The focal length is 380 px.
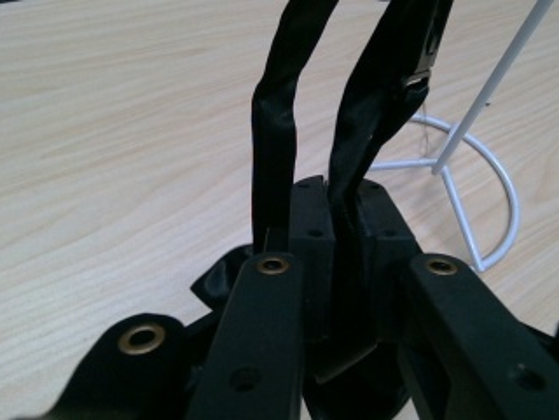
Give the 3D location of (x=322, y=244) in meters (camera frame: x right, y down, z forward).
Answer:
(0.009, 0.007, 0.082)

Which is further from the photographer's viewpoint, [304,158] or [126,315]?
[304,158]

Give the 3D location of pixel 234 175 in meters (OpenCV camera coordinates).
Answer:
(-0.030, -0.023, 0.263)

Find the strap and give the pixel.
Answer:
(276,112)

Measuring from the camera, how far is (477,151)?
0.288m

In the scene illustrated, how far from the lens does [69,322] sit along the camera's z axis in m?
0.209

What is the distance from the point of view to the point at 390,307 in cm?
8.3

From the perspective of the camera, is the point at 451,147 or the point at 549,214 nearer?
the point at 451,147

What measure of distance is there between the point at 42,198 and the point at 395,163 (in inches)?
9.14

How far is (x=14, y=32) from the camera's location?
1.053 ft

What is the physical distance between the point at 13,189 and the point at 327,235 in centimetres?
24.2

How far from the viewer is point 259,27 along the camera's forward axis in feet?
1.145

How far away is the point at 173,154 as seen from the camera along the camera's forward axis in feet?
0.881

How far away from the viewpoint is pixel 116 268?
226 mm

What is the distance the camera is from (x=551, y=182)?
10.92 inches

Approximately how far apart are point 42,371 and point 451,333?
8.27 inches

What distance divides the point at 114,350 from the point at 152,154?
0.225m

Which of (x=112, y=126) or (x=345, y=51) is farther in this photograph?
(x=345, y=51)
